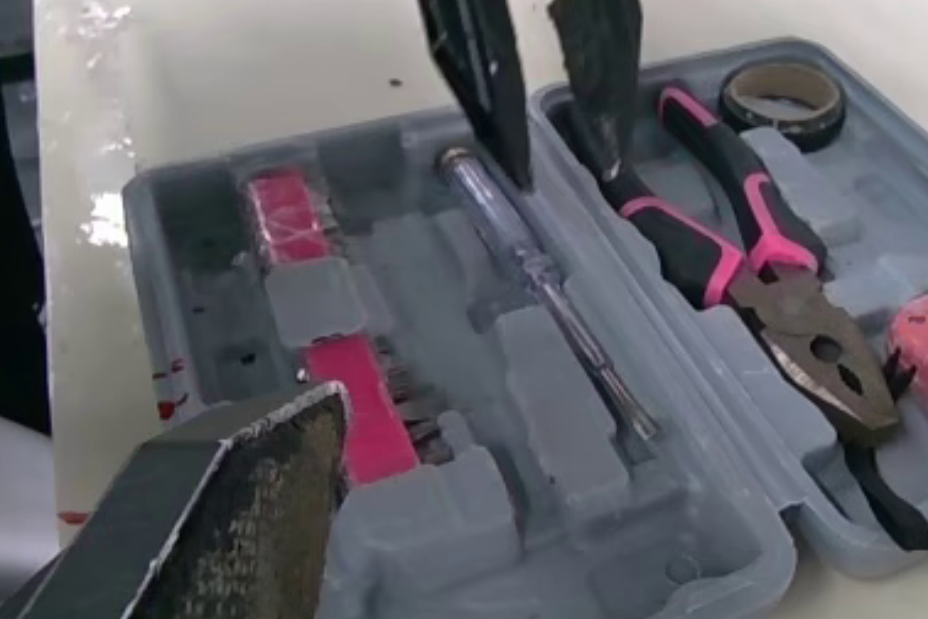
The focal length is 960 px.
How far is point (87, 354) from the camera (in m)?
0.258
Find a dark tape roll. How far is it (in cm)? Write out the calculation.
Location: (750, 94)
Opposite edges: (727, 81), (843, 120)
Size in pixels = √((843 − 727)² + (120 − 81)²) = 122 px
True size ≈ 4.3 cm
Distance from the camera = focal length × true size ÷ size in pixels = 960 × 4.3 ÷ 122 = 33.8 cm
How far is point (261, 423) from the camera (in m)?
0.080
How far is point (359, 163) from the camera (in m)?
0.297
